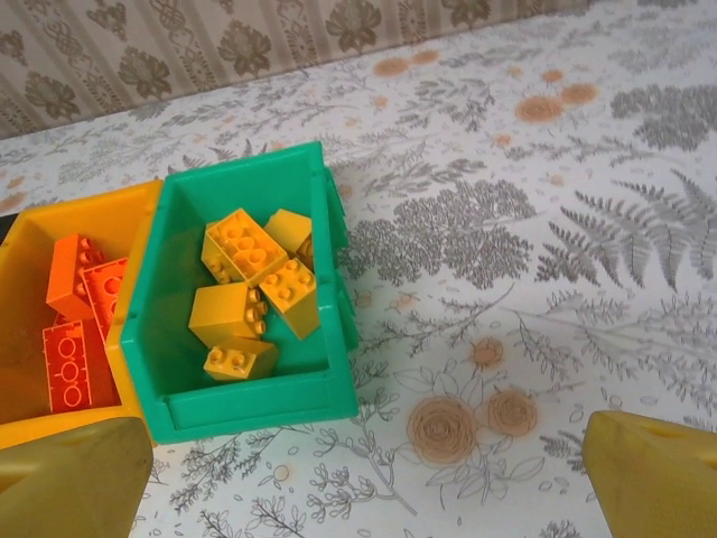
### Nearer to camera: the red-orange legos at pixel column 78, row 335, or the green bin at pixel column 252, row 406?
That's the green bin.

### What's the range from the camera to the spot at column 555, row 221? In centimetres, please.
The depth is 32.3 centimetres.

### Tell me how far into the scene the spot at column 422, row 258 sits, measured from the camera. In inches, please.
Estimated at 12.9 inches.

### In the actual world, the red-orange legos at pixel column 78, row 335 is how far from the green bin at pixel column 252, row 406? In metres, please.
Estimated: 0.144 metres.

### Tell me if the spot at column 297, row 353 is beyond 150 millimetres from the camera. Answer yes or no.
Yes.

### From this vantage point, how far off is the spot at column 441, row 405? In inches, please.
Around 10.3 inches.

